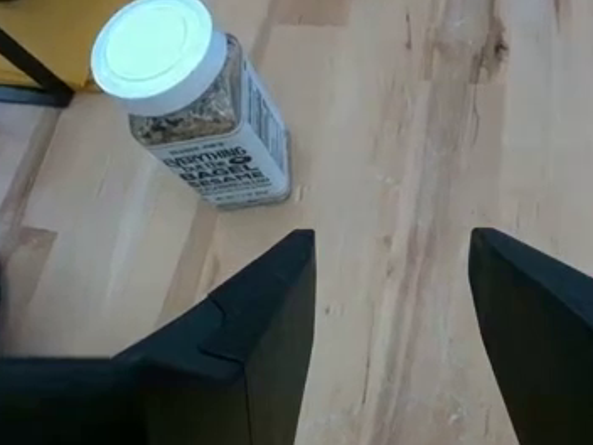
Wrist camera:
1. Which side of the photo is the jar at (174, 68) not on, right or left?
right
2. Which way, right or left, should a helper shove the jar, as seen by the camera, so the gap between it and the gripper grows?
left
